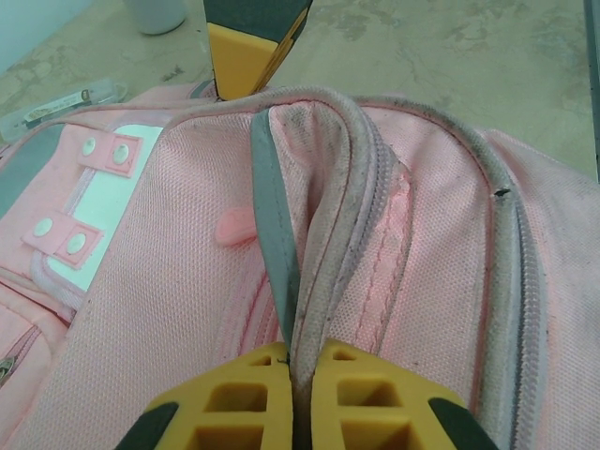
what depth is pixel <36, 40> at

58.7 cm

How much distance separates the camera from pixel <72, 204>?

22.2 cm

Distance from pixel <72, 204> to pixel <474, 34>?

42.7 cm

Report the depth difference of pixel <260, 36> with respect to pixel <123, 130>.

-5.5 cm

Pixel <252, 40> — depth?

17.6 cm

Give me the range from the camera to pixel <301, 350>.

7.5 cm

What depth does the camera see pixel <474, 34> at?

39.9 cm

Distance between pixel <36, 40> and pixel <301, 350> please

73.8 cm

